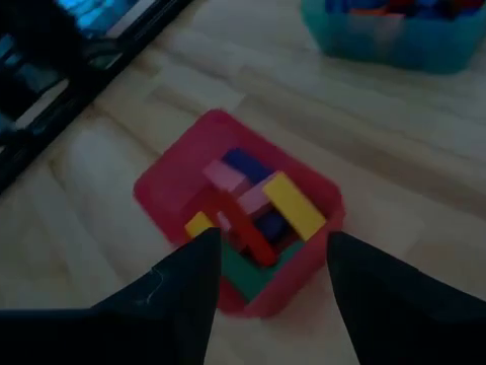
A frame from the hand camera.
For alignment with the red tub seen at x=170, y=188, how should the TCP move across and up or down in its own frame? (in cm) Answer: Left 9.4 cm and down 7.4 cm
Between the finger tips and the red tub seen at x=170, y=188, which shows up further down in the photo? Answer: The finger tips
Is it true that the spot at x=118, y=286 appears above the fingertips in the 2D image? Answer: No
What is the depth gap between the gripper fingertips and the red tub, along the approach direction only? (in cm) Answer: 23.8 cm
